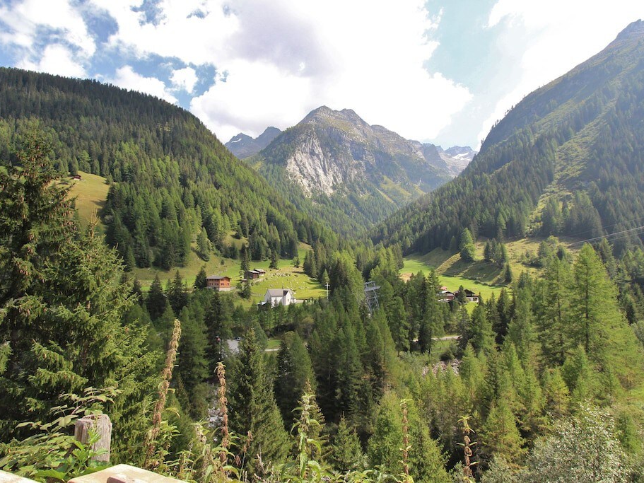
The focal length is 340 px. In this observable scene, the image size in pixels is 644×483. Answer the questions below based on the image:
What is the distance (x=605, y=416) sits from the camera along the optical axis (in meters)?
17.2

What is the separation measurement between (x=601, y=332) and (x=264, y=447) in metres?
28.0

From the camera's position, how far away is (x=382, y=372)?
132 feet

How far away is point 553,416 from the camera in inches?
892

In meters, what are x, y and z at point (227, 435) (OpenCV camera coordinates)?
(-1.27, 2.64, 4.60)

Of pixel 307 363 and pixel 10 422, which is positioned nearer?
pixel 10 422

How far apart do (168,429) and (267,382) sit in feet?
84.5

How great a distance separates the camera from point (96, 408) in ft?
18.1

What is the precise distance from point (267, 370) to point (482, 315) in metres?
34.4

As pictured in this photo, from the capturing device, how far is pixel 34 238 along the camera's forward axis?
1078 centimetres

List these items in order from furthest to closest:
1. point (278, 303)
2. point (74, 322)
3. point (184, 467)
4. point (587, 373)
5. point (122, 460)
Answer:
point (278, 303) > point (587, 373) > point (74, 322) > point (122, 460) > point (184, 467)

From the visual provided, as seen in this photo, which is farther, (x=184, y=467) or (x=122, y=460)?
(x=122, y=460)

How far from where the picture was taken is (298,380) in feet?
121

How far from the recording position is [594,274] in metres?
28.5

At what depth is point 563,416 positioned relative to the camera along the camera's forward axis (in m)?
21.5

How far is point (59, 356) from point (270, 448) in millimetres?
18909

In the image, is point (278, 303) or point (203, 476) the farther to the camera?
point (278, 303)

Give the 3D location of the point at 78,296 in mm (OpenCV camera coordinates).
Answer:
(-8033, 1829, 11191)

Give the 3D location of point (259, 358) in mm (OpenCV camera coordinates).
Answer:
(-4850, 9116, 26484)

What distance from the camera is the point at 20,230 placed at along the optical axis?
424 inches

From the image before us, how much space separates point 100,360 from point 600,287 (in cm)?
3475

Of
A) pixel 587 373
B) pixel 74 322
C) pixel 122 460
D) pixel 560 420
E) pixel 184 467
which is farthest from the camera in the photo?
pixel 587 373

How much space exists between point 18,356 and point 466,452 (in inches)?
484
